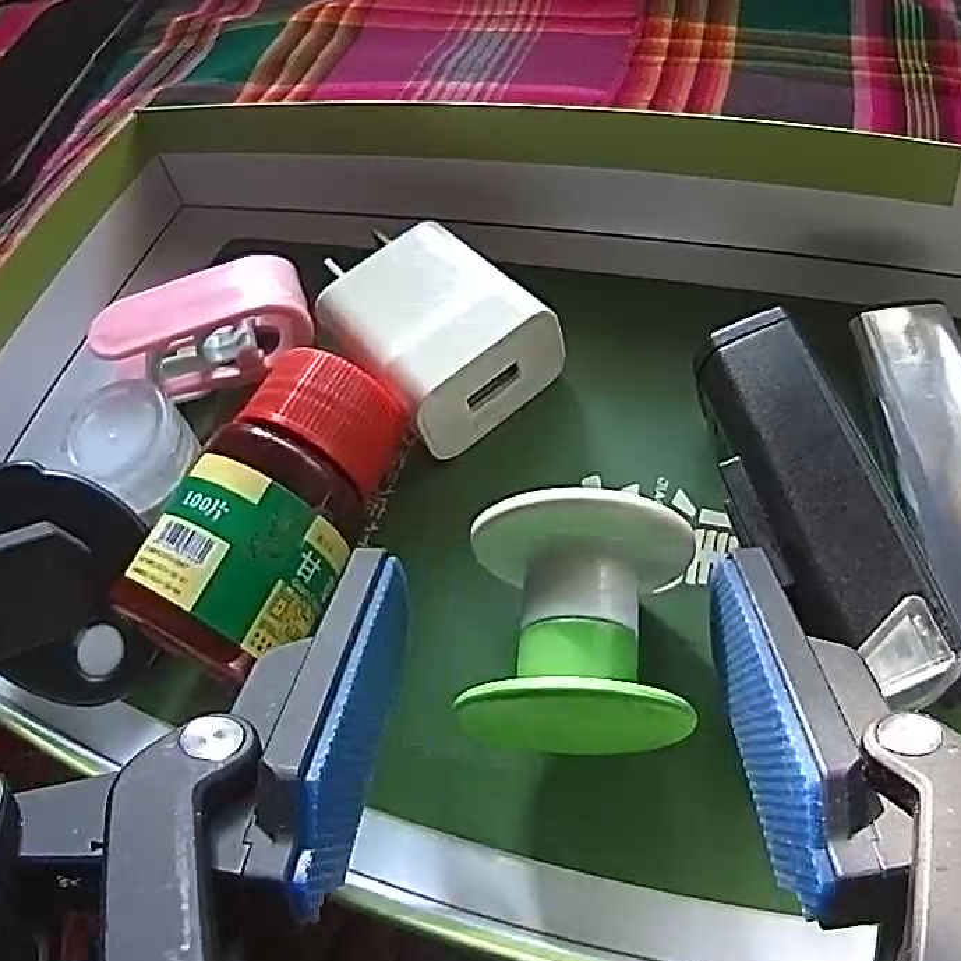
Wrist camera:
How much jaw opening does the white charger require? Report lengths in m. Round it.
It measures about 0.03 m.

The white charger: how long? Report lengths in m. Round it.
It comes to about 0.04 m.

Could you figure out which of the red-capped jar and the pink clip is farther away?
The more distant is the pink clip.

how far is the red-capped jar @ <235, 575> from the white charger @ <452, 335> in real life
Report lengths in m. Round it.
Just about 0.06 m.

